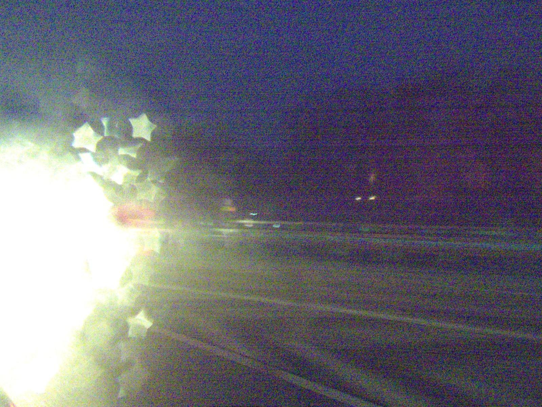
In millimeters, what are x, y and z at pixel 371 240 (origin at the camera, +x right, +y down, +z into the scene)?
(3913, 1431, 13698)

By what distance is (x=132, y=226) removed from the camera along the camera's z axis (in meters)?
21.3

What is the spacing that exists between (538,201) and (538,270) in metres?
23.7

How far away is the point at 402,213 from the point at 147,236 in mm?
26813

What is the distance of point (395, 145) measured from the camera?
4147cm

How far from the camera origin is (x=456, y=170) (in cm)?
3882

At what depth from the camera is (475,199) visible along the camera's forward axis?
3383 cm

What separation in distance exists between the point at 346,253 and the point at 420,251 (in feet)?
9.40

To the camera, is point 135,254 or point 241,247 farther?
point 241,247

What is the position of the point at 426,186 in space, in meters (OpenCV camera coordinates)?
(18.31, -1.98, 41.60)

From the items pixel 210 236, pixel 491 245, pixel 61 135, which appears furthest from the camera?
pixel 61 135

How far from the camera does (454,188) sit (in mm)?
39808

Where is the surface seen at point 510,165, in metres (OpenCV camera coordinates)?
(28.77, -4.50, 43.36)

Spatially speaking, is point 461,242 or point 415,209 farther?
point 415,209

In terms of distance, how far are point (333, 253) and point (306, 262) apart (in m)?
2.78

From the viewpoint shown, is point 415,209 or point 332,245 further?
point 415,209

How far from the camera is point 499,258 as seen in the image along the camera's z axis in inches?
472

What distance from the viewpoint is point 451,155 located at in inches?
1550

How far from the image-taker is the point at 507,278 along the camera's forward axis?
33.0 feet

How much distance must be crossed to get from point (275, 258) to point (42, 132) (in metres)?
71.1

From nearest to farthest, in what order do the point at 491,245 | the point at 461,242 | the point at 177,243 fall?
the point at 461,242 → the point at 491,245 → the point at 177,243

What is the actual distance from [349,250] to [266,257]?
330 centimetres

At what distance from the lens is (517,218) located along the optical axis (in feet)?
104
